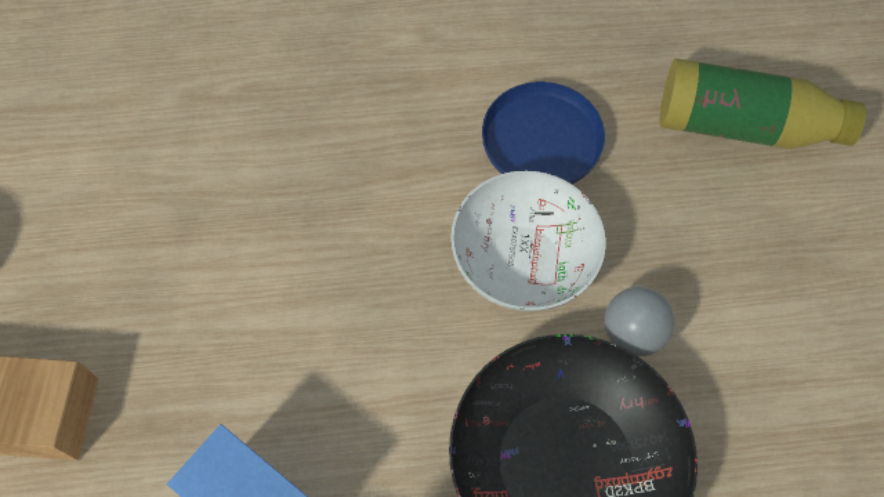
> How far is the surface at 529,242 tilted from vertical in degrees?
90
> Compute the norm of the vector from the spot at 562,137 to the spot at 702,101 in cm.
9.6
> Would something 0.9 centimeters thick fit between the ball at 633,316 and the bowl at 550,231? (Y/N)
Y.
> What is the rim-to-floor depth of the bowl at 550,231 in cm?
3.1
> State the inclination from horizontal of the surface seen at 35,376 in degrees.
0
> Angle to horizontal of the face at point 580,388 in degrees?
29
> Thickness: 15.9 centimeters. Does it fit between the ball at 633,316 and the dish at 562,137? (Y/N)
N.
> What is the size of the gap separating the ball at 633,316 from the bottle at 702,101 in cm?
12.6
